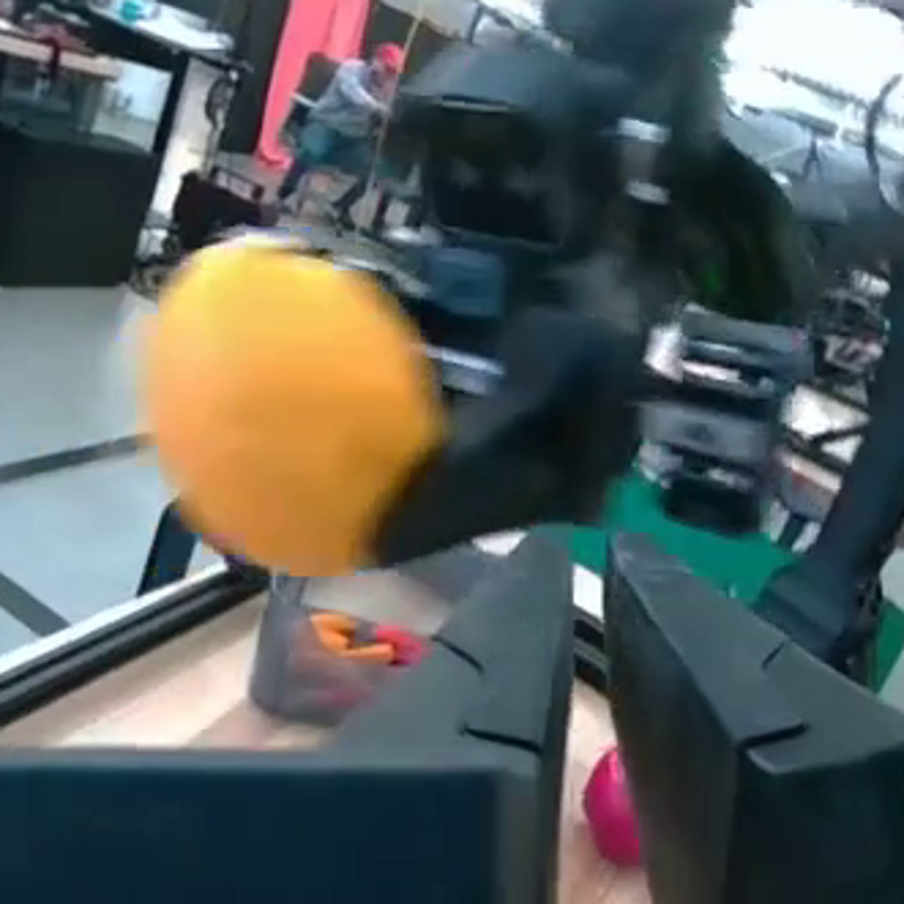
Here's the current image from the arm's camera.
For my lab report, what is the width of the yellow-orange oval fruit near 293,394?
a. 125 millimetres
b. 59 millimetres
b. 59 millimetres
